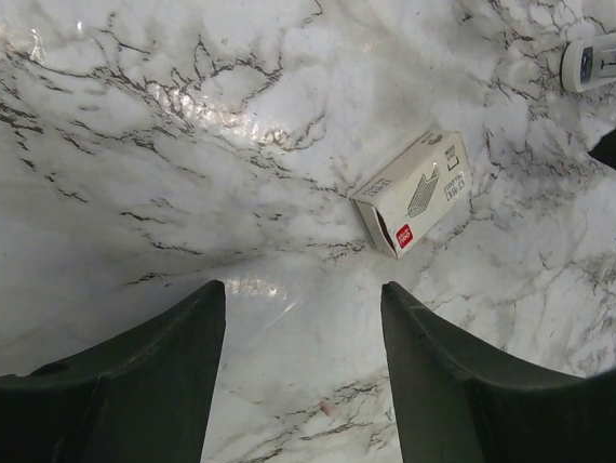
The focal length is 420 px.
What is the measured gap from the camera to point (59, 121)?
4.58 inches

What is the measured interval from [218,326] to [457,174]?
12.5cm

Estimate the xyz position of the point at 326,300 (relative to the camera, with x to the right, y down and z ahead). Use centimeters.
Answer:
(0.8, 3.0, 18.6)

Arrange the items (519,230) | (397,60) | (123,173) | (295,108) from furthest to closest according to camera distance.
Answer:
(519,230)
(397,60)
(295,108)
(123,173)

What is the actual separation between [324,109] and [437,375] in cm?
11.4

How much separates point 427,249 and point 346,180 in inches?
2.67

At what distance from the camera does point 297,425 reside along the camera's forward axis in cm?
19.4

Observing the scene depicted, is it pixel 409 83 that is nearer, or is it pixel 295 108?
pixel 295 108

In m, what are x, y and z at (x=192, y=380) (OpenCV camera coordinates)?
(-0.030, 0.038, 0.109)

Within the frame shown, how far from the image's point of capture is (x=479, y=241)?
24.2cm

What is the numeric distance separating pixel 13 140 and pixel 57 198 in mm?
18

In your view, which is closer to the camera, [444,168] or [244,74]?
[244,74]

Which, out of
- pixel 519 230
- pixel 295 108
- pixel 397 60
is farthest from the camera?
pixel 519 230

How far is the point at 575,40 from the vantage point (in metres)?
0.25

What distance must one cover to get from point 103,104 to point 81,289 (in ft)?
0.18

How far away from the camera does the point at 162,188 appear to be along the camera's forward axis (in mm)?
136

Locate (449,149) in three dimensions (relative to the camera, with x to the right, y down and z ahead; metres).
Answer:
(0.062, -0.036, 0.185)

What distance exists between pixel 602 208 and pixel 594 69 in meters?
0.13

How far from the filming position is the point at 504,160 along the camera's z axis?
23.7cm

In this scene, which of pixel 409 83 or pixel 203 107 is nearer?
pixel 203 107

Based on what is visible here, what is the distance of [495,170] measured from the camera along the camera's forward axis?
0.768ft

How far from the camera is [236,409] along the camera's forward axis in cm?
17.2

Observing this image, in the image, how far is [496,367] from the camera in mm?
74
